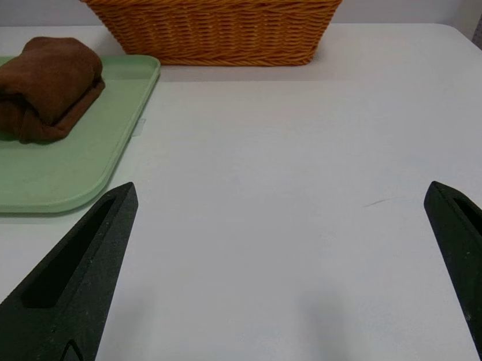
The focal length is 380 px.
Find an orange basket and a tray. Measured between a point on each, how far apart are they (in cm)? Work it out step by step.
Orange basket: pixel (216, 32), depth ≈ 41.2 cm
Tray: pixel (48, 185), depth ≈ 28.2 cm
Difference in the image plane ≈ 21.2 cm
Depth difference = 41.2 − 28.2 = 13.0 cm
Total distance = √(difference in the image plane² + depth difference²) = √(21.2² + 13.0²) = 24.9 cm
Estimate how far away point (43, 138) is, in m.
0.316
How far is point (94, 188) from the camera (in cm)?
26.9
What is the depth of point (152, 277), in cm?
22.0
